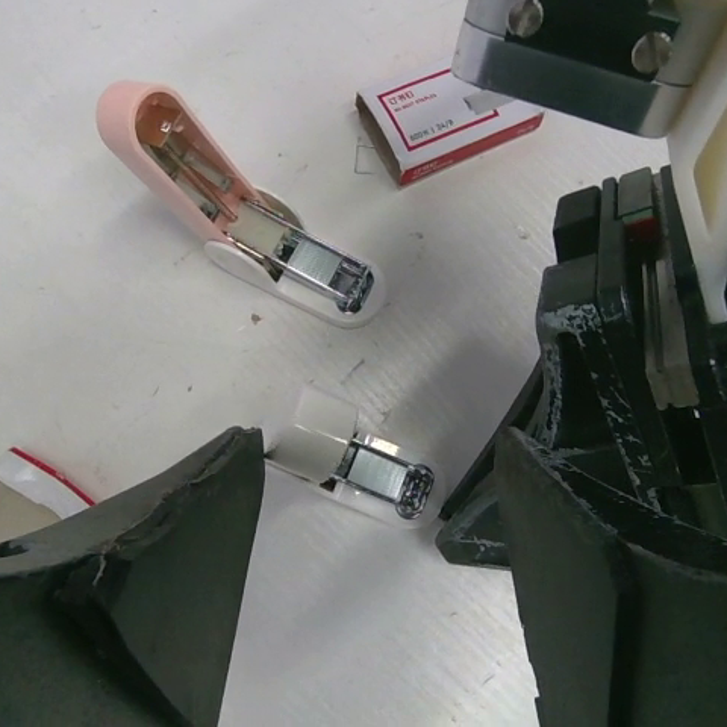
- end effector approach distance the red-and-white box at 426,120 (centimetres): 14
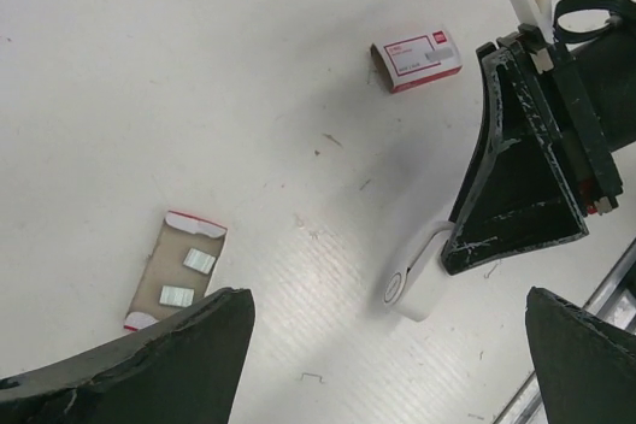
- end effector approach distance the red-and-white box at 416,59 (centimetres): 26
